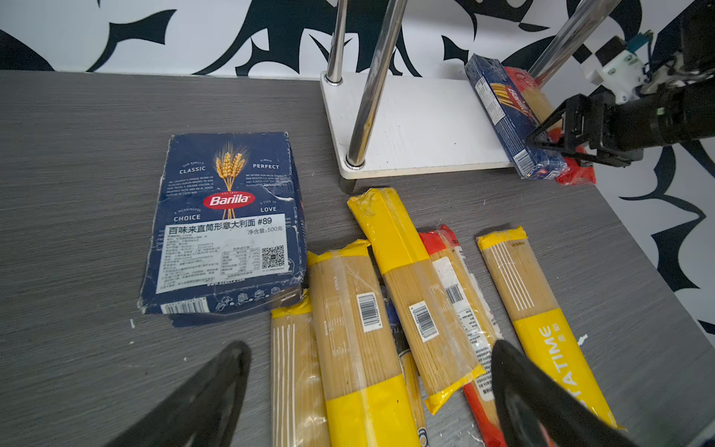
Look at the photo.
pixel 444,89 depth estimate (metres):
0.485
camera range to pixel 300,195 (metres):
0.325
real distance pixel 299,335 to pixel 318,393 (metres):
0.057
